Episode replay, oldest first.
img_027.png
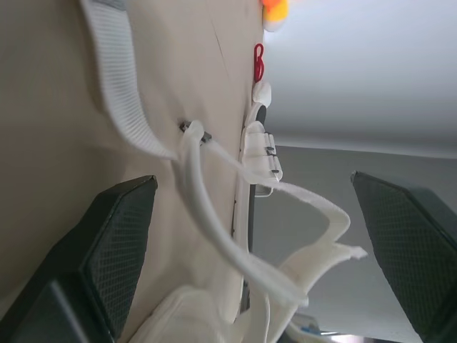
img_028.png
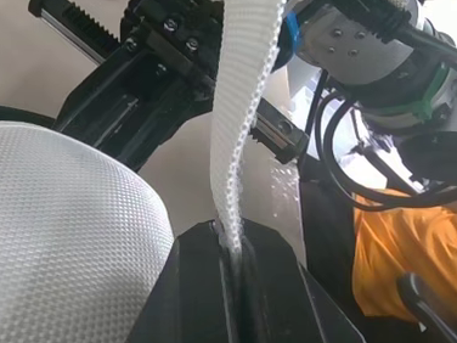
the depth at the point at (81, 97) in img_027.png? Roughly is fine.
It's roughly 8 cm from the lens.
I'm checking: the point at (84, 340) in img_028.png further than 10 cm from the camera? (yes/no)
No
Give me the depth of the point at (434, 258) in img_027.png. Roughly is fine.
It's roughly 6 cm from the lens.
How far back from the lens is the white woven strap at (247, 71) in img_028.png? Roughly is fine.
About 7 cm.
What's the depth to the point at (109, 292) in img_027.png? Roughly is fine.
Roughly 6 cm from the viewpoint.
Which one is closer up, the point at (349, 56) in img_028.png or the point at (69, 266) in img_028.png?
Closer: the point at (69, 266) in img_028.png
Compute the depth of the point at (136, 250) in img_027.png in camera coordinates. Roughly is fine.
That's 8 cm.
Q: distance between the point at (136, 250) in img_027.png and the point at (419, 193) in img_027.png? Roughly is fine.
About 8 cm, straight-line.
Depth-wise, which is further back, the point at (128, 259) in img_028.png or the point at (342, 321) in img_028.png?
It's the point at (128, 259) in img_028.png.
